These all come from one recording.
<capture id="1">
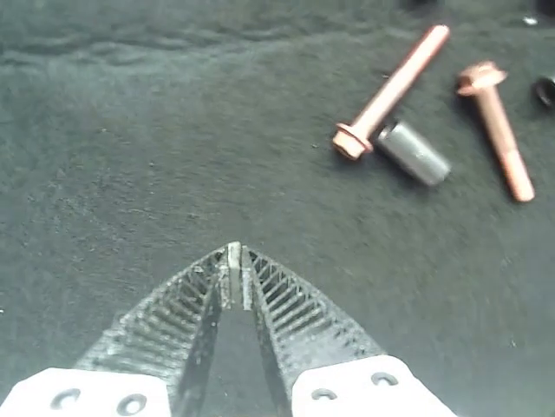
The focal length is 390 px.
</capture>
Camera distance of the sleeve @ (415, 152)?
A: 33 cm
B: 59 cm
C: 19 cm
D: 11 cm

C: 19 cm

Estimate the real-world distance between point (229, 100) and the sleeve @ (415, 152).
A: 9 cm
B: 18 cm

A: 9 cm

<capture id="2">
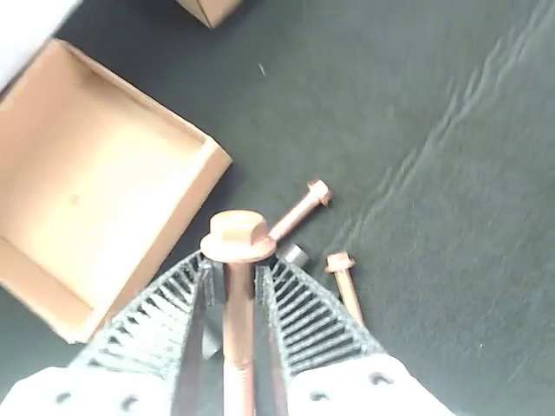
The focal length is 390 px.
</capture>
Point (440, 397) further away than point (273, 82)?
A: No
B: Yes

A: No

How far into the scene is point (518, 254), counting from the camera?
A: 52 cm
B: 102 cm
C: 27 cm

C: 27 cm

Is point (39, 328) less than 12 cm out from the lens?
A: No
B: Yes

A: No

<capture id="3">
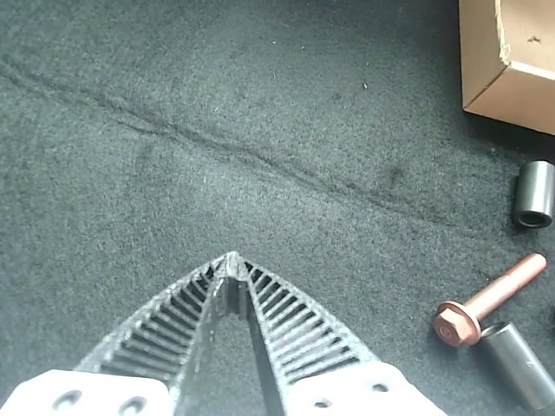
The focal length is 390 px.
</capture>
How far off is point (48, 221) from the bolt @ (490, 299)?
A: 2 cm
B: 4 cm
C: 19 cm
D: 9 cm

C: 19 cm

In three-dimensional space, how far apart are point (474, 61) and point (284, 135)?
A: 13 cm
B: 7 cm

A: 13 cm

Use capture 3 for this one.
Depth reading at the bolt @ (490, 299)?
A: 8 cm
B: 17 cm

B: 17 cm

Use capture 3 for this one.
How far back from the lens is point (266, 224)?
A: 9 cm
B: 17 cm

B: 17 cm

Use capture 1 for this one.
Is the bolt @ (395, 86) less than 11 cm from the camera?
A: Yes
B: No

B: No

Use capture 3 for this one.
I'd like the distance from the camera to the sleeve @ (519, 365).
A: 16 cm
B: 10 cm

A: 16 cm

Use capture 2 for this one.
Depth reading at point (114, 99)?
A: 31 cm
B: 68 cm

A: 31 cm

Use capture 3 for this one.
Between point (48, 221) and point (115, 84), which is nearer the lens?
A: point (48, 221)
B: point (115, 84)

A: point (48, 221)

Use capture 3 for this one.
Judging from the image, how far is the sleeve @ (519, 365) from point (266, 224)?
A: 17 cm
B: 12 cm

B: 12 cm

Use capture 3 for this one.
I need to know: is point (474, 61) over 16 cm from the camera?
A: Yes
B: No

A: Yes

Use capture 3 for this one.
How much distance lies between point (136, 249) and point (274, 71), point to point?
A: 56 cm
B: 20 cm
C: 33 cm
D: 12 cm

D: 12 cm

